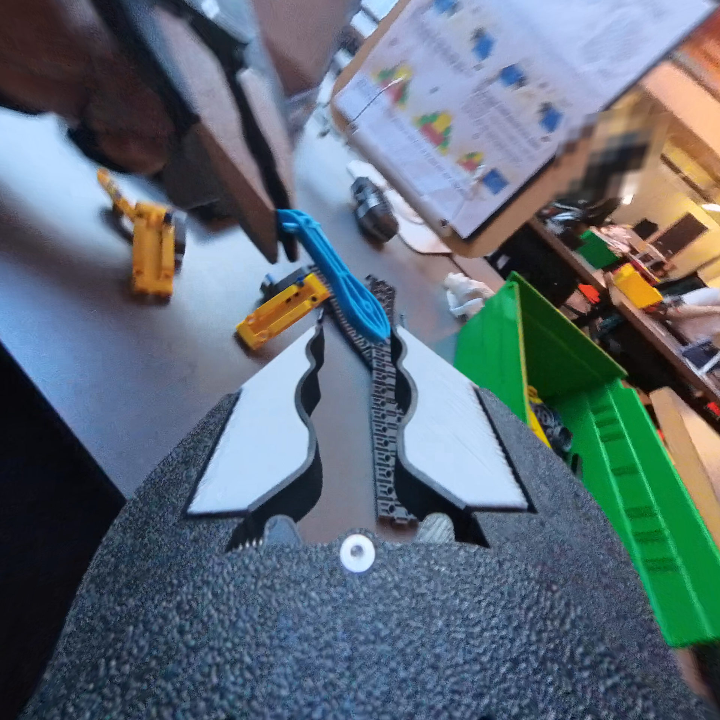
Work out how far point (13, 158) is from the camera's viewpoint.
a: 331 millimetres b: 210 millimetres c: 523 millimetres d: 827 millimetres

b

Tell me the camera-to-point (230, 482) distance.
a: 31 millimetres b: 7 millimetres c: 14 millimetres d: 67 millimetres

d

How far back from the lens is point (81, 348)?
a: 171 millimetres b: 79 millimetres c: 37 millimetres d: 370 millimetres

a

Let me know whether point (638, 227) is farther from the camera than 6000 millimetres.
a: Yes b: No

b

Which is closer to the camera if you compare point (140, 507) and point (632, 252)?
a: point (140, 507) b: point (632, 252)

a

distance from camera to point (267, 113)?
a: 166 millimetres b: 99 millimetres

a

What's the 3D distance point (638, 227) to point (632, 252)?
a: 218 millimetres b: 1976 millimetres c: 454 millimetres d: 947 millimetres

d

